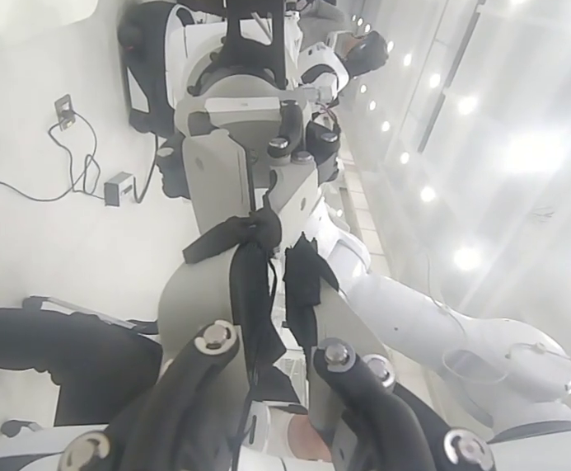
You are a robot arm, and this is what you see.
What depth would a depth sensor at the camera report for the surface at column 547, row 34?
I'd estimate 4.56 metres.
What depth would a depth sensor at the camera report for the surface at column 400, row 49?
I'd estimate 6.61 metres.
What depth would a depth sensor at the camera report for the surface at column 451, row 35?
I'd estimate 5.84 metres.
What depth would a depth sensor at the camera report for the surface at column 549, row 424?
I'd estimate 0.38 metres.
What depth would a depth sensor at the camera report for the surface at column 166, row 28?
I'd estimate 1.93 metres.
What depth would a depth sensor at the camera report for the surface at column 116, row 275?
I'd estimate 2.29 metres.
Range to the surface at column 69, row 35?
Looks like 1.55 metres.
